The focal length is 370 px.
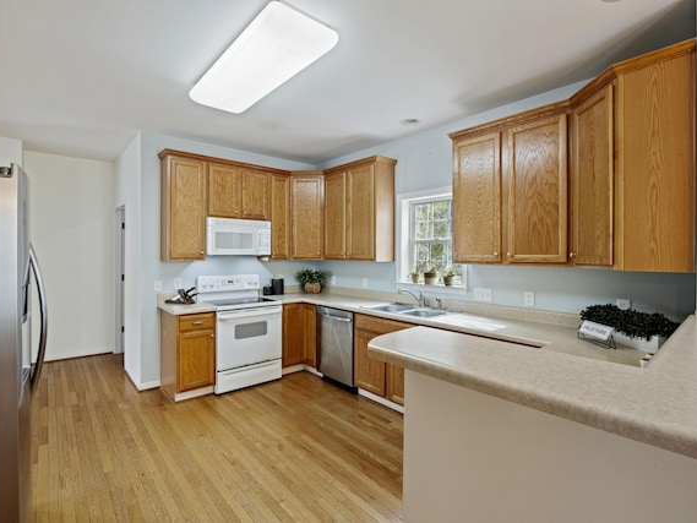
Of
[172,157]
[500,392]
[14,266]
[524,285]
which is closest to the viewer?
[500,392]

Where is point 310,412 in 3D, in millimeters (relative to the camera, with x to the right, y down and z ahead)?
(-341, 1340, 3254)

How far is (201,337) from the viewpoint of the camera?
3.53m

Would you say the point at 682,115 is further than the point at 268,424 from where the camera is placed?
No

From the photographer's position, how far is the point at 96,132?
3709 mm

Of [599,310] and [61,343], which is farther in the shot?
[61,343]

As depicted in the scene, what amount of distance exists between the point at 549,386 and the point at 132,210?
4.30 meters

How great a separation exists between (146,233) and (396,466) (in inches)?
126

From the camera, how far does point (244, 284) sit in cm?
443

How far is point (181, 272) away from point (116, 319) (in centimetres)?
177

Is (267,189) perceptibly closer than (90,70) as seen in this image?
No

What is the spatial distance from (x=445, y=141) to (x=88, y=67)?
292 cm

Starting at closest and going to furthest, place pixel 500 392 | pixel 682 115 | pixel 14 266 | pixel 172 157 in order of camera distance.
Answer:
pixel 500 392, pixel 14 266, pixel 682 115, pixel 172 157

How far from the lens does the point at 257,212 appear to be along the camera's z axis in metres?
4.32

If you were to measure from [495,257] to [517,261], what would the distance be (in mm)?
166

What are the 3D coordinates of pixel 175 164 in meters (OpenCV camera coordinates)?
(-1.76, -0.98, 3.69)

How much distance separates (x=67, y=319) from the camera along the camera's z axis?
15.3 ft

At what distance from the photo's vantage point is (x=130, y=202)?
4047mm

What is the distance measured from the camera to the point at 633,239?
1.95m

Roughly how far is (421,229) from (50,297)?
4648mm

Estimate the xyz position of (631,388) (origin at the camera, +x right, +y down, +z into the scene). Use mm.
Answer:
(523, 236, 691)

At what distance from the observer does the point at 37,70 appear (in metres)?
2.44

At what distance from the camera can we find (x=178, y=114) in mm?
3265
